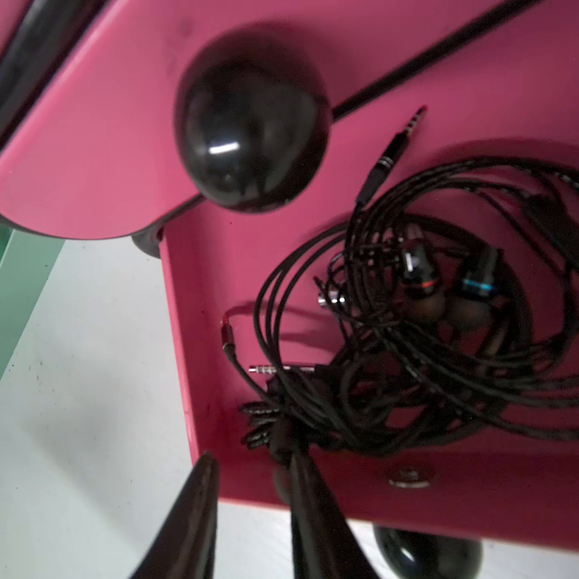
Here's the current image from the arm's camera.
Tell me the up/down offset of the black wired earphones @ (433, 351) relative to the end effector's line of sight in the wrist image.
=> up 2.6cm
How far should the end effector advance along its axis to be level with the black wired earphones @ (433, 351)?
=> around 2.0cm
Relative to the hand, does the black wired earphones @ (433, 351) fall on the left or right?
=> right
